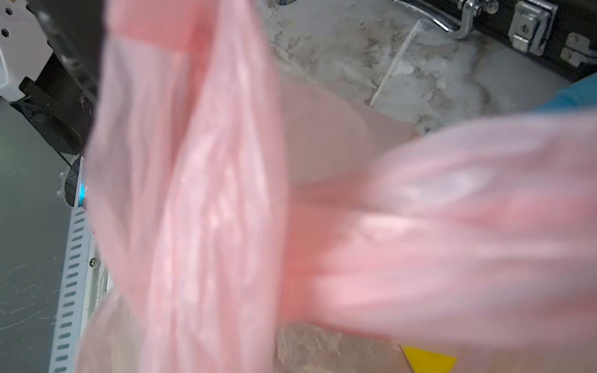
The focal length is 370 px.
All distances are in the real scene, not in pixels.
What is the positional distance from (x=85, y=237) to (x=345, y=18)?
0.378m

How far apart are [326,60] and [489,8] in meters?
0.143

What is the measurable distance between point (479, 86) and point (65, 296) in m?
0.452

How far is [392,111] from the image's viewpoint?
1.221ft

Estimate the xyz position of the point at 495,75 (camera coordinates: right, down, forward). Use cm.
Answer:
(15.5, -8.2, 36.2)

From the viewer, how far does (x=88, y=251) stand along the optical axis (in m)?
0.390

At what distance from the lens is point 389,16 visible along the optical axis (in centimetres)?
42.7

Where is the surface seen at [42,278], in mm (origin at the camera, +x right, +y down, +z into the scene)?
(-311, 103, 392)

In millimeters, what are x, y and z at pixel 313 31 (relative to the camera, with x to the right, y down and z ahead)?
(11, -160, 451)

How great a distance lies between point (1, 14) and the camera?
275 millimetres

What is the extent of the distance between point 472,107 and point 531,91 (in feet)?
0.131

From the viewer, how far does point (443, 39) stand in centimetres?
39.4

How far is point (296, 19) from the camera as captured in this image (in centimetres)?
47.1

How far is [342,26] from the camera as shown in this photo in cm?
44.2

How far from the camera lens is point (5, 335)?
36.6 cm

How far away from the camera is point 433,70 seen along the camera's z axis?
0.382m
